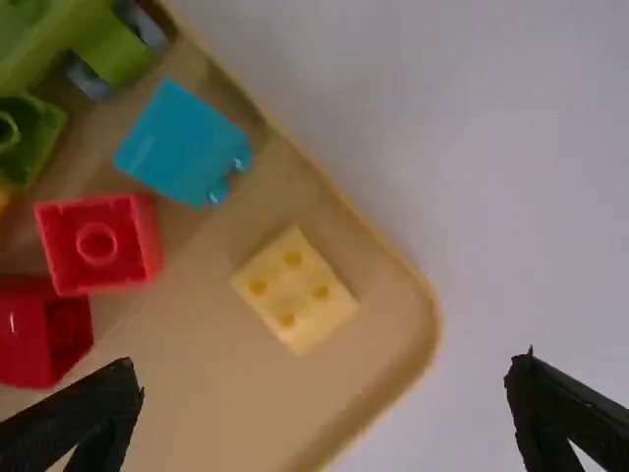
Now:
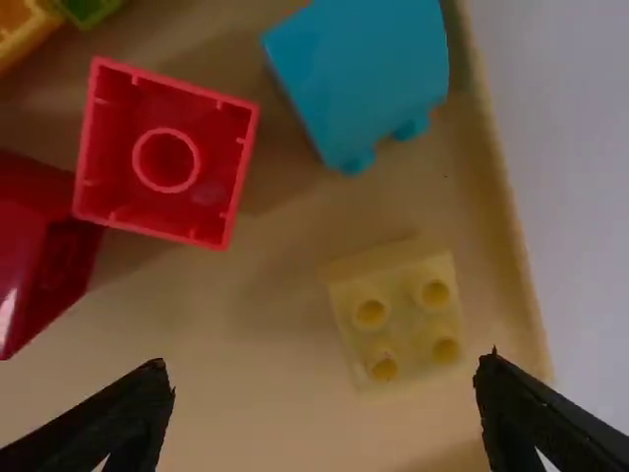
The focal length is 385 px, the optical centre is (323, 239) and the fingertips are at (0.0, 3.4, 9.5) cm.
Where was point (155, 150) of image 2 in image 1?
[90, 241]
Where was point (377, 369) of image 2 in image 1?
[284, 323]
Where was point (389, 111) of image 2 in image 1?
[208, 164]
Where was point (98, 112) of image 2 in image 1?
[48, 235]
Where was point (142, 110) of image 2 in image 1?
[72, 224]
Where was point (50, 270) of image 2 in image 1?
[58, 332]
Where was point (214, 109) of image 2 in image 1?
[112, 206]
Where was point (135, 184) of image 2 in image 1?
[85, 264]
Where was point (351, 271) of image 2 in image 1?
[242, 267]
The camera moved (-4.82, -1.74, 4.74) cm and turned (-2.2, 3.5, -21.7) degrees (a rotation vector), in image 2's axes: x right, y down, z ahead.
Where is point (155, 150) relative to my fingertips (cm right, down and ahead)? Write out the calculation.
Match in image 1: (90, 241)
Lens distortion: small
With the camera's turn undone = (90, 241) rotated by (2.2, -3.5, 21.7) degrees = (75, 132)
Shift in x = 75 - 155 = -80 px
Pixels from centre = 75 - 323 = -248 px
Depth = (focal length * move right - pixels from centre * move ahead) / shift = (385 * (-4.82) - (-248) * 4.74) / (-80) = (-1855.7 - (-1175.52)) / (-80) = -680.18 / (-80) = 8.5 cm
Right of the camera = (x - centre x) * depth / focal length = (155 - 323) * 8.5 / 385 = -3.7 cm
Down from the camera = (y - centre y) * depth / focal length = (150 - 239) * 8.5 / 385 = -2.0 cm
From the fingertips = (right, down, depth) - fingertips = (-3.7, -2.0, 8.5) - (0.0, 3.4, 9.5) = (-3.7, -5.4, -1.0) cm
Would the fingertips close on that exact spot? no
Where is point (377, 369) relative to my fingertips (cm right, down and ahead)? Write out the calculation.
Match in image 1: (284, 323)
Lens distortion: small
With the camera's turn undone = (284, 323) rotated by (2.2, -3.5, 21.7) degrees = (235, 284)
Shift in x = 235 - 377 = -142 px
Pixels from centre = 235 - 323 = -88 px
Depth = (focal length * move right - pixels from centre * move ahead) / shift = (385 * (-4.82) - (-88) * 4.74) / (-142) = (-1855.7 - (-417.12)) / (-142) = -1438.58 / (-142) = 10.1 cm
Right of the camera = (x - centre x) * depth / focal length = (377 - 323) * 10.1 / 385 = 1.4 cm
Down from the camera = (y - centre y) * depth / focal length = (369 - 239) * 10.1 / 385 = 3.4 cm
From the fingertips = (right, down, depth) - fingertips = (1.4, 3.4, 10.1) - (0.0, 3.4, 9.5) = (1.4, 0.0, 0.6) cm
Would the fingertips close on that exact spot? maybe
